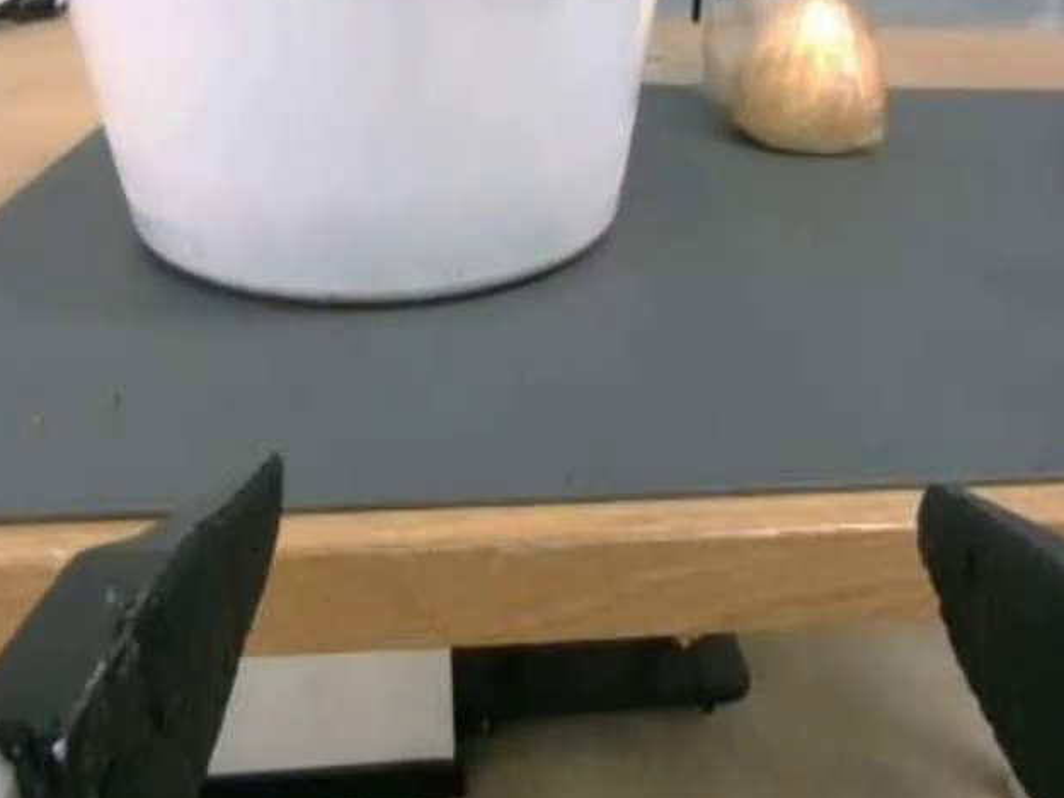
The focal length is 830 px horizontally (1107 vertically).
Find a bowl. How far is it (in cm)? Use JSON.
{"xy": [354, 80], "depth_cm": 23.5}
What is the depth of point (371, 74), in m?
0.234
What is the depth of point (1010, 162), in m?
0.444
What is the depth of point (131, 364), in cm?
24.5
